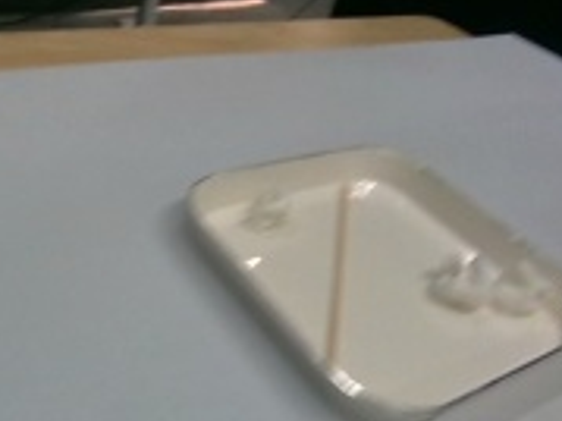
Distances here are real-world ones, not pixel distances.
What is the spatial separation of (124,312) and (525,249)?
200 mm

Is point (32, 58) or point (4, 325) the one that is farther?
point (32, 58)

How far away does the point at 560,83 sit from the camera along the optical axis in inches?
24.55

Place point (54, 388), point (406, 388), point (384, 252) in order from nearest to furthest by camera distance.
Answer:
point (54, 388)
point (406, 388)
point (384, 252)

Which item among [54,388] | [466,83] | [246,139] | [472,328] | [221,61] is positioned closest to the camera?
[54,388]

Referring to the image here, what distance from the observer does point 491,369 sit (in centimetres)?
30.0

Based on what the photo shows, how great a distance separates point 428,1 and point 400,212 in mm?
1119

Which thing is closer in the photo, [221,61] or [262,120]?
[262,120]

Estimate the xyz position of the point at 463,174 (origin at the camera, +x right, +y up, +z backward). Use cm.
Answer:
(11.0, 2.3, -43.9)

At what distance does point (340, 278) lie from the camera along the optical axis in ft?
1.054

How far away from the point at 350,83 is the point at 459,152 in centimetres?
10.1

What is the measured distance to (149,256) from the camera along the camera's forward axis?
0.989 ft

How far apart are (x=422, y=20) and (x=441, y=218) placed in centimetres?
42.1

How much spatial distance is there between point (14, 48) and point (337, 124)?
237mm

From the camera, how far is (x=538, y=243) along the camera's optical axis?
15.49 inches

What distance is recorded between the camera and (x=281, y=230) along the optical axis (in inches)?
13.37

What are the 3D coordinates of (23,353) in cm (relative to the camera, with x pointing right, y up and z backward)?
(-9.4, -5.2, -24.0)

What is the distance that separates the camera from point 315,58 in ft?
1.769

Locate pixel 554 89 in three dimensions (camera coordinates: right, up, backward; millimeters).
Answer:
(226, 102, -605)

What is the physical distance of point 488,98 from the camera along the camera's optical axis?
0.552 m

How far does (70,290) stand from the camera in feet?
0.893

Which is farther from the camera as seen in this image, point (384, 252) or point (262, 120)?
point (262, 120)

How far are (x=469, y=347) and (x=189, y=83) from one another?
0.247 m
